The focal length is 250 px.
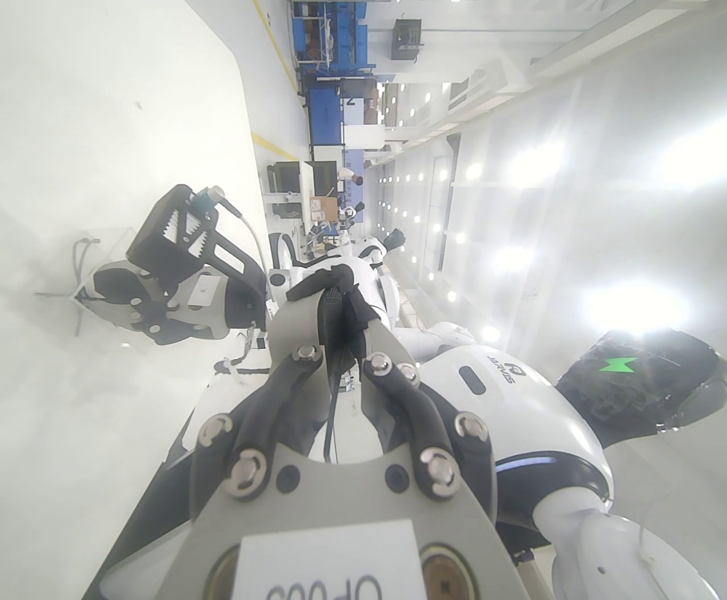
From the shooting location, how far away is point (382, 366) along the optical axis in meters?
0.09

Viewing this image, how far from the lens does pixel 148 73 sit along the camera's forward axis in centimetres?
34.1

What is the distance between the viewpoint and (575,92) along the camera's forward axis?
3.60 metres

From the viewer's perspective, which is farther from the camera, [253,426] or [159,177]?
[159,177]

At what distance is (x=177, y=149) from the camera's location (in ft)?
1.29

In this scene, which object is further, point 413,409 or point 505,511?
point 505,511

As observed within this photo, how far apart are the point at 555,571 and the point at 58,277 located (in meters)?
0.68

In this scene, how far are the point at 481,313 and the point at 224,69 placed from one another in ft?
18.60

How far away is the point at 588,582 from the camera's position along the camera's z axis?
0.921ft

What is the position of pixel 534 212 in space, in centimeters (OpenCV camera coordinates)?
(304.4, -141.4, 418.1)

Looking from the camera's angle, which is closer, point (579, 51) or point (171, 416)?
point (171, 416)

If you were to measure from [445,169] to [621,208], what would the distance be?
3.65 m

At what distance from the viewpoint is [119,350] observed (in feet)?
0.90

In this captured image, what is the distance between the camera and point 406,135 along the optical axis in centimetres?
609.4

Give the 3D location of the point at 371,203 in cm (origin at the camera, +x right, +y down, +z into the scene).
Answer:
(56.4, -248.8, 667.6)

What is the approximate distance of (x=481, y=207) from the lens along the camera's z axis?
16.917ft

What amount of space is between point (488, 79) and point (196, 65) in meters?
5.62
